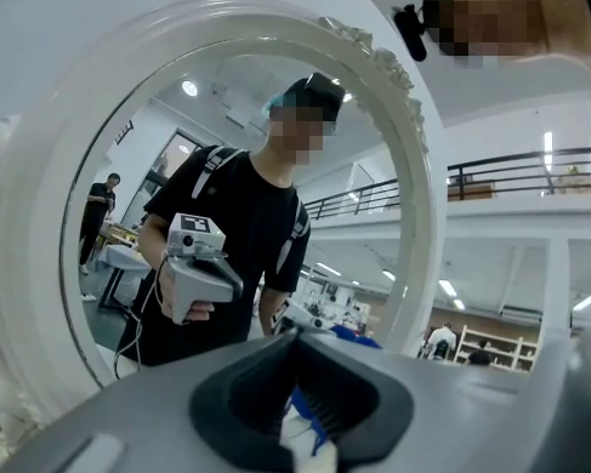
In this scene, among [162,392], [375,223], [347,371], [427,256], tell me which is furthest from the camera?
[375,223]

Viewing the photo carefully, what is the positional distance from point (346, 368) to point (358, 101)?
0.384 meters

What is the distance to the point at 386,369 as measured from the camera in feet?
0.195

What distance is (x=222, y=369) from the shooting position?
6.0cm

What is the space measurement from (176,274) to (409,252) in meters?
0.379

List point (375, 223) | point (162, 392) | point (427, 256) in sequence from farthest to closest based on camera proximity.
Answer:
point (375, 223) > point (427, 256) > point (162, 392)

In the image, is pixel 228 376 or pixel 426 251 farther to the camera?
pixel 426 251

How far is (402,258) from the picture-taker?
318 mm

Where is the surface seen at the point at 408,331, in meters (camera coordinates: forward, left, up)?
(0.274, -0.202, -0.167)

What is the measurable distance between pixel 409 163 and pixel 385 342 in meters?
0.327

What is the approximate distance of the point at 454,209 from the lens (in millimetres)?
1974

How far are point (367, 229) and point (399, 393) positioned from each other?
3.348 m

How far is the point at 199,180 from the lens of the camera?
19.47 inches

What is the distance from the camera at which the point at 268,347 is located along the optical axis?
84 mm

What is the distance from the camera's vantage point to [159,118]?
454.1 centimetres

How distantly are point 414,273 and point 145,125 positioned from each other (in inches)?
287.01

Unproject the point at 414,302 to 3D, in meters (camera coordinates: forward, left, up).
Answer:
(0.288, -0.216, -0.118)

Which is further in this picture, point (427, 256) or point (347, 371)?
point (427, 256)

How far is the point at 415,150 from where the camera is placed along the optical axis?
29.0 centimetres

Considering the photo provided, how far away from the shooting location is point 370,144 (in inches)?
167.16

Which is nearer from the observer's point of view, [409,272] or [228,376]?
[228,376]

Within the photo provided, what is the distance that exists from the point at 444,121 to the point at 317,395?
15.011 ft

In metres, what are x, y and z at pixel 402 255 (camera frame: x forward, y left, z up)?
(0.320, -0.202, -0.034)
